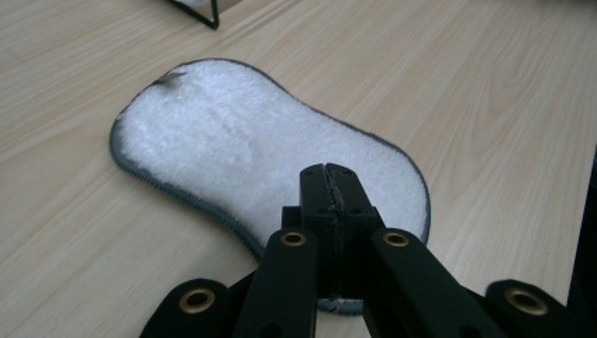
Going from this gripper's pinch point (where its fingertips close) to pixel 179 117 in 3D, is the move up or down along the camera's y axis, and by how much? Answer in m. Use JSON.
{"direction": "up", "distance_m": 0.034}

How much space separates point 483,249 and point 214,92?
168 mm

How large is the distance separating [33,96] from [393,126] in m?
0.214

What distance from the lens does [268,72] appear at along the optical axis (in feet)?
0.678

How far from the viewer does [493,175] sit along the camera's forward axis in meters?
0.189

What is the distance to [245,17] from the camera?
0.763 feet

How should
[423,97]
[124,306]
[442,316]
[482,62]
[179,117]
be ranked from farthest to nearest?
1. [482,62]
2. [423,97]
3. [179,117]
4. [124,306]
5. [442,316]

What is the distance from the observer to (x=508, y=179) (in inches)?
7.43

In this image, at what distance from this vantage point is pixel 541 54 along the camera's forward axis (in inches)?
10.30

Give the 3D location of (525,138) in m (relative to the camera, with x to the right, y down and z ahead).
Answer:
(0.156, -0.021, 0.208)

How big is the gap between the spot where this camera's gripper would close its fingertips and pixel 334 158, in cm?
4.8

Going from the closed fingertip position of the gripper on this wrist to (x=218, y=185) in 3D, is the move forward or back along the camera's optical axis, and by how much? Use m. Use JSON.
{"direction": "forward", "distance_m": 0.029}

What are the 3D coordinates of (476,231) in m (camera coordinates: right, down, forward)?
(0.098, 0.034, 0.168)

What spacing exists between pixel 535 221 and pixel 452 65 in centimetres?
12.9

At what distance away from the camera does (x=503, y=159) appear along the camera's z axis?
0.196 m

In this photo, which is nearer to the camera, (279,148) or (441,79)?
(279,148)

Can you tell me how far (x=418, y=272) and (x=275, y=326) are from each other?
0.030 m

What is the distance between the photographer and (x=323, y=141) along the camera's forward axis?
0.162m

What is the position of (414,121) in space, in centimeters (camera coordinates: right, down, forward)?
(7.7, -3.1, 20.2)

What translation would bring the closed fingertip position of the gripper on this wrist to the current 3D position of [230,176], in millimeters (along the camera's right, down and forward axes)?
(-42, -4, 31)

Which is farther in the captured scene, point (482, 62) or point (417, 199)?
point (482, 62)

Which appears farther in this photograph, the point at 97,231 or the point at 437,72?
the point at 437,72

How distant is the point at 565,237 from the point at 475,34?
180 millimetres

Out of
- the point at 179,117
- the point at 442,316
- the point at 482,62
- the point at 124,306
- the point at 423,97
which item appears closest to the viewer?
the point at 442,316

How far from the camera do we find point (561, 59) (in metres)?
0.260

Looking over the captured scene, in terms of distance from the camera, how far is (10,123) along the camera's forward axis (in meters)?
0.162

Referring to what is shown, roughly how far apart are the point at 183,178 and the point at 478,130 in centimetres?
18.9
